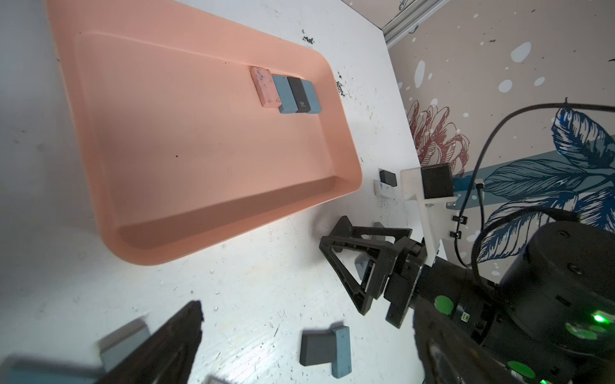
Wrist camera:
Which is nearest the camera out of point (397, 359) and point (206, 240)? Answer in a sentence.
In the comparison between point (397, 359) and point (206, 240), the closer to the camera is point (206, 240).
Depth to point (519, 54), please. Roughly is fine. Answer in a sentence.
The estimated depth of point (519, 54) from the camera is 450 mm.
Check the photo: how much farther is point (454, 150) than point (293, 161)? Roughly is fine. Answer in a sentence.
The extra depth of point (454, 150) over point (293, 161) is 287 mm.
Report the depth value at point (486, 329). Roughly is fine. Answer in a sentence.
The camera sees point (486, 329) at a depth of 175 mm.
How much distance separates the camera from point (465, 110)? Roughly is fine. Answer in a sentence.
Measured from the camera, point (465, 110) is 532 mm away.
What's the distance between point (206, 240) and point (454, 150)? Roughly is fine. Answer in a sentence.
distance from point (206, 240) to point (454, 150) is roughly 622 mm
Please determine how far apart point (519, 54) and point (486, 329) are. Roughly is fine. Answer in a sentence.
Between point (519, 54) and point (486, 329), the distance is 549 mm.
